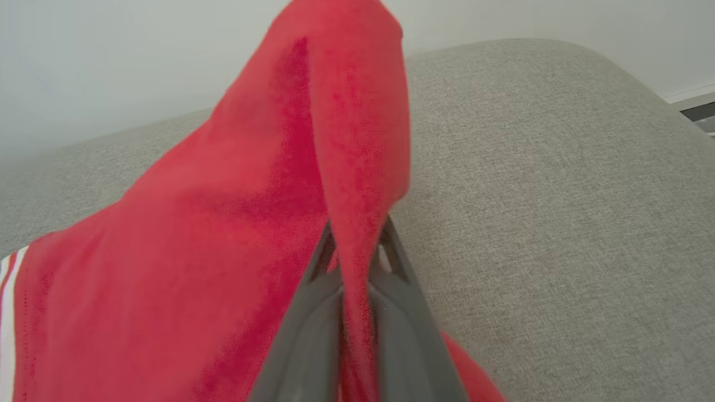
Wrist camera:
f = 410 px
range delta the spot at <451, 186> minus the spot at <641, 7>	-204 mm.
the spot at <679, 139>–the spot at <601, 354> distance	122 mm.
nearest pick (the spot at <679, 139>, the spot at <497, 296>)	The spot at <497, 296>.
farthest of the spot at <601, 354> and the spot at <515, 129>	The spot at <515, 129>.
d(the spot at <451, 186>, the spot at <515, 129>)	50 mm.
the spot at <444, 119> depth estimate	218 mm.
